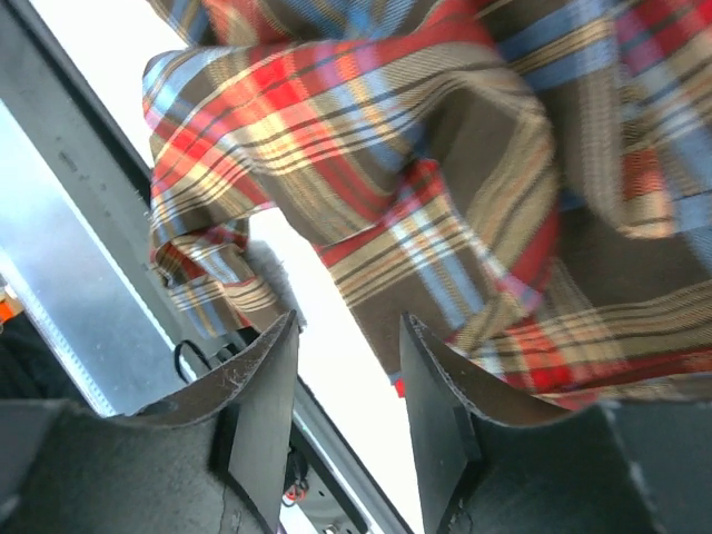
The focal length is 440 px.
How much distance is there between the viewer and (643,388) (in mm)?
165

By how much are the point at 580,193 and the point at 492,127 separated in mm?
39

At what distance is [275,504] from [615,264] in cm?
14.0

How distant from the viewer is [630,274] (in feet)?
0.52

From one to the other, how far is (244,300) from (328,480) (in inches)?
6.97

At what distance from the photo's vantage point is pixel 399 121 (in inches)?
5.65

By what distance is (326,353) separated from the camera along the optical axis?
0.989 feet

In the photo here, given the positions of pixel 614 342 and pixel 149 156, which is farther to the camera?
pixel 149 156

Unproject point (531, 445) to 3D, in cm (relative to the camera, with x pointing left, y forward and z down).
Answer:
(-1.9, 4.5, 1.9)

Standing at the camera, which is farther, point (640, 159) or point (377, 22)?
point (377, 22)

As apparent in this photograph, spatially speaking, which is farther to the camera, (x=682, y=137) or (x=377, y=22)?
(x=377, y=22)

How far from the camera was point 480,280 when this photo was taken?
187 mm

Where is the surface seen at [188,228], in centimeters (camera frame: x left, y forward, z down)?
(11.4, 29.8, -2.7)

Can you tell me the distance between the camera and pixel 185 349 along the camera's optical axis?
0.38 metres

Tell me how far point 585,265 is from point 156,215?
27.2 cm

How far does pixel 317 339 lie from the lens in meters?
0.30

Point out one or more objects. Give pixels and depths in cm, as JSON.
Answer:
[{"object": "plaid cloth", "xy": [445, 167], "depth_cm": 15.8}]

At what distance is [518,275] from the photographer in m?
0.15
